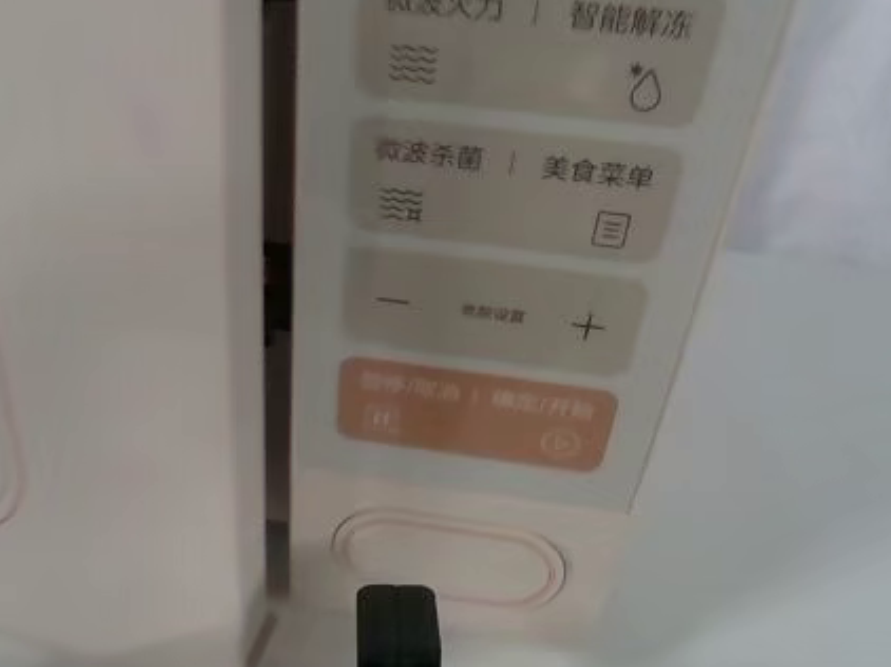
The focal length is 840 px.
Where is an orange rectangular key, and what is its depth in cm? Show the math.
Location: (476, 416)
Edge pixels: (339, 395), (608, 433)
Span in the image = sqrt((608 - 339)^2 + (433 - 395)^2) = 272 px
Physical span ≈ 5.8 cm
Distance from the camera = focal length * physical span / span in the image = 840 * 5.8 / 272 = 17.9 cm
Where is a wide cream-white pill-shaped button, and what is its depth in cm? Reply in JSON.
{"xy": [444, 556], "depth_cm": 20.4}
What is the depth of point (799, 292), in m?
0.41
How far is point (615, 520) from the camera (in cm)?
19.0
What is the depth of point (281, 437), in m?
0.20
